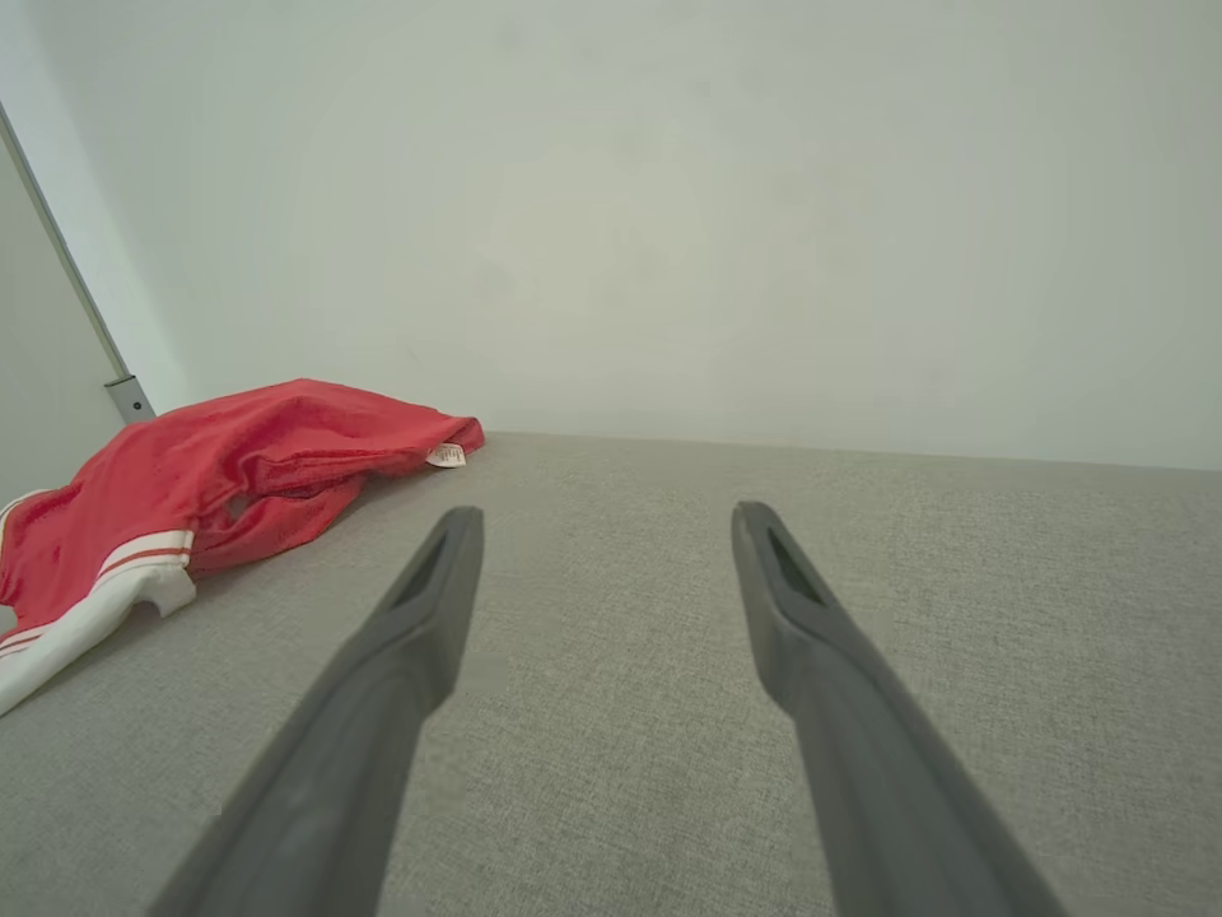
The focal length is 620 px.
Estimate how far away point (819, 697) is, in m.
0.075
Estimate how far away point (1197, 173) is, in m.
0.386
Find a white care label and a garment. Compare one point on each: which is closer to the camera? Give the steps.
White care label: pixel (444, 456), depth: about 47.3 cm
Garment: pixel (218, 482), depth: about 35.8 cm
Compare the depths: 35.8 < 47.3
Answer: garment
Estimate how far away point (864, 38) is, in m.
0.434
